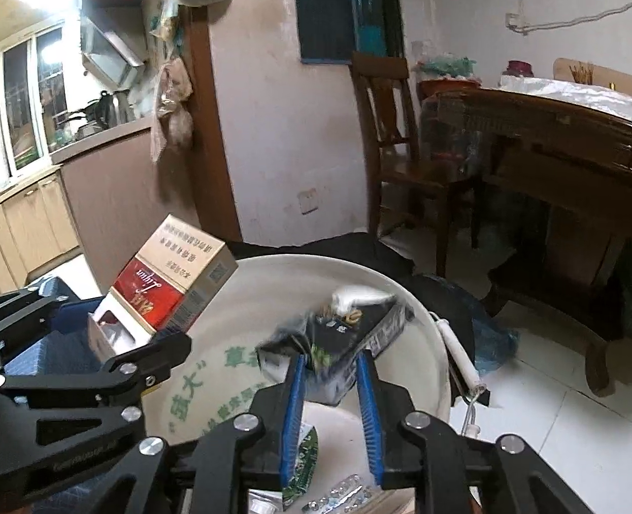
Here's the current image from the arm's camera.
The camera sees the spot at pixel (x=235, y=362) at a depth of 13in.
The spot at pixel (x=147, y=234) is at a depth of 44in.
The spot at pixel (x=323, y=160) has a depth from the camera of 48in.
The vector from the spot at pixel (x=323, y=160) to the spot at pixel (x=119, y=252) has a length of 35in.
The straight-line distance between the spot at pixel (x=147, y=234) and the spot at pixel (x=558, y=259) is 58in.
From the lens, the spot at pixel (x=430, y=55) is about 50in away.
